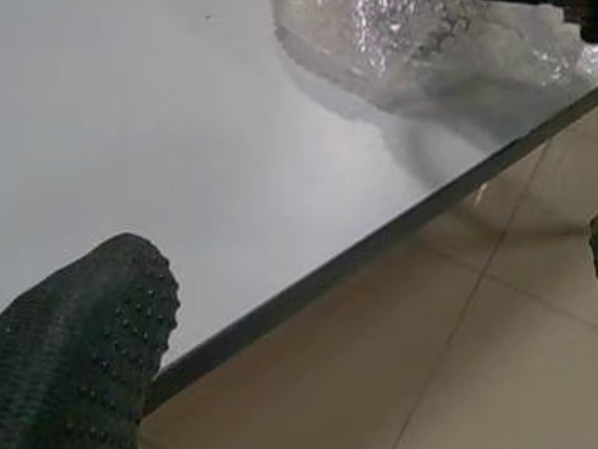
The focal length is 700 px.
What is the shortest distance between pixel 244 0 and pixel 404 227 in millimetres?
140

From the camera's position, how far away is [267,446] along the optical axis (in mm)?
857

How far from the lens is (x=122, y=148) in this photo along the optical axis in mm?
245

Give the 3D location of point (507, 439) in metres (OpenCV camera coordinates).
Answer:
(0.266, 0.273, 0.882)

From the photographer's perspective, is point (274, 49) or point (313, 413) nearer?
point (274, 49)

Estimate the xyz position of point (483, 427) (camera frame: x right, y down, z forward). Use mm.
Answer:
(237, 259, 889)

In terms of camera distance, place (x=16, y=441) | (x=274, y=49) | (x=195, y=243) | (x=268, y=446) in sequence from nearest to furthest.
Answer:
(x=16, y=441), (x=195, y=243), (x=274, y=49), (x=268, y=446)

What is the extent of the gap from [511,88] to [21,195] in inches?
7.92

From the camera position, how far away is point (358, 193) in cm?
24.6

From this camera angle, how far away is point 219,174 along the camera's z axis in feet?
0.797

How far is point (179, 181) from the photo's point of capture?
0.780 feet

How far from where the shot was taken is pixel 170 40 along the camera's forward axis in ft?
0.956

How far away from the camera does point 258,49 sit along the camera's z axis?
0.967 feet

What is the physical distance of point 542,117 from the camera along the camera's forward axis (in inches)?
11.32

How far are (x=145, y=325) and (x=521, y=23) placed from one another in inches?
10.32

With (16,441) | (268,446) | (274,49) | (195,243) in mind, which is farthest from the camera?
(268,446)

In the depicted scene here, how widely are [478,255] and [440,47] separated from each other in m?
0.804

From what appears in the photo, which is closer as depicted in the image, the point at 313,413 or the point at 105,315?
the point at 105,315

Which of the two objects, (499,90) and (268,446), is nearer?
(499,90)

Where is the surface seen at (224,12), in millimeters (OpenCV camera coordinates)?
(-33, -94, 310)

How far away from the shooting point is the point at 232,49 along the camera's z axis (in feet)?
0.960

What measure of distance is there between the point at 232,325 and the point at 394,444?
2.361 feet

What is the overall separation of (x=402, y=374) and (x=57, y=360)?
0.890 metres
